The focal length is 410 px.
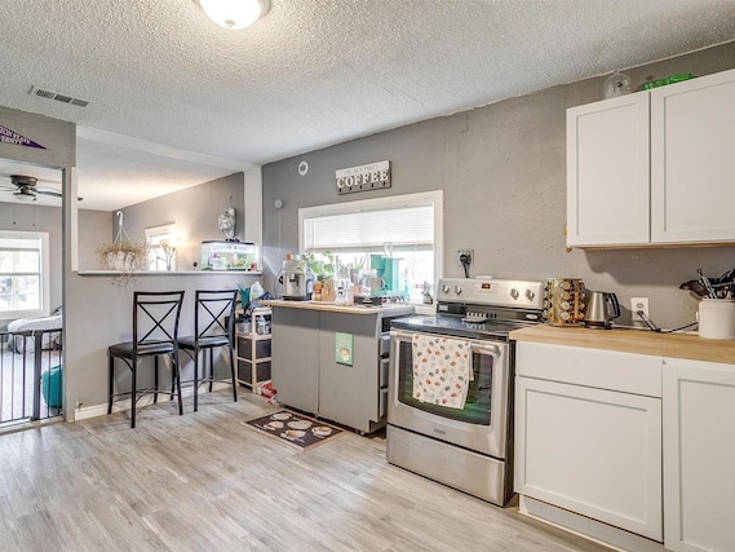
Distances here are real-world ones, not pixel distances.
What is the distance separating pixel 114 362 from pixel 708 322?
163 inches

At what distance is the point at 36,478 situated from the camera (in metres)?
2.35

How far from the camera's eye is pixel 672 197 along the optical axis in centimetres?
203

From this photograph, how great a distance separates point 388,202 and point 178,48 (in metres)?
1.88

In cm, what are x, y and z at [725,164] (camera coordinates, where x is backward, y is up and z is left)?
(-190, 50, -160)

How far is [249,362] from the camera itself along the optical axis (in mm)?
4121

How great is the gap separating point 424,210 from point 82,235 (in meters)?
7.55

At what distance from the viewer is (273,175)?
462 centimetres

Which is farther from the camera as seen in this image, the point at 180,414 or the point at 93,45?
the point at 180,414

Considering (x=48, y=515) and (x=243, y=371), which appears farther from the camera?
(x=243, y=371)

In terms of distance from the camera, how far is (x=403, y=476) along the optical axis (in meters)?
2.45

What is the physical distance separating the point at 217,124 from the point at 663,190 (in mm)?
3138

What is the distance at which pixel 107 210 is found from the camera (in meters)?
8.13

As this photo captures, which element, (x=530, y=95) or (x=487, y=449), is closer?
(x=487, y=449)

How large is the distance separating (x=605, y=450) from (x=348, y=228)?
8.86 ft

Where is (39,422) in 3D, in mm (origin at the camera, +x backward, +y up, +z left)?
(-3186, -1150, 2588)

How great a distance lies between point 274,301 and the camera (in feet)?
11.7

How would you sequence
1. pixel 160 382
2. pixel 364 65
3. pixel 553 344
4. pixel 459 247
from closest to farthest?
pixel 553 344
pixel 364 65
pixel 459 247
pixel 160 382

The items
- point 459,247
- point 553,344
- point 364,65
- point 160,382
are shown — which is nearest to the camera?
point 553,344

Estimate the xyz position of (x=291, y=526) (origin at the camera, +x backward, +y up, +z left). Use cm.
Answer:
(-195, -119, 36)

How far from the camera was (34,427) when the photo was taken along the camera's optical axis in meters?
3.10

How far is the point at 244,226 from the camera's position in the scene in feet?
16.2

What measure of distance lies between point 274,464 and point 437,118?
2.72m
